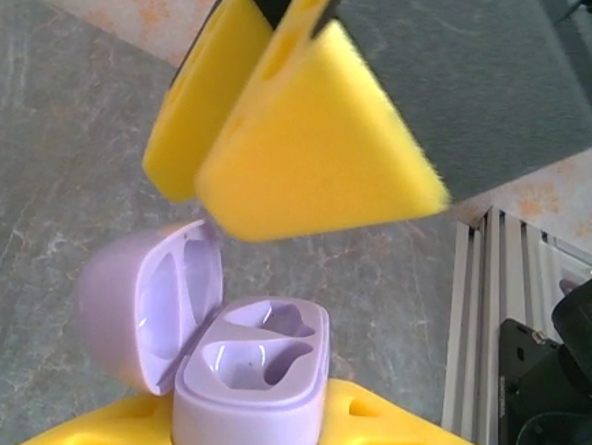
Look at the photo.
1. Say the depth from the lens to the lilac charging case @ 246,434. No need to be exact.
I'd say 6 centimeters.
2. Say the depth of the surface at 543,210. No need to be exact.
I'd say 71 centimeters.
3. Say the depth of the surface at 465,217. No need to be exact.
I'd say 74 centimeters.
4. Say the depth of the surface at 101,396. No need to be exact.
I'd say 33 centimeters.
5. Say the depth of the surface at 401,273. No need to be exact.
I'd say 55 centimeters.
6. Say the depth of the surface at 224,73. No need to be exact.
I'd say 15 centimeters.
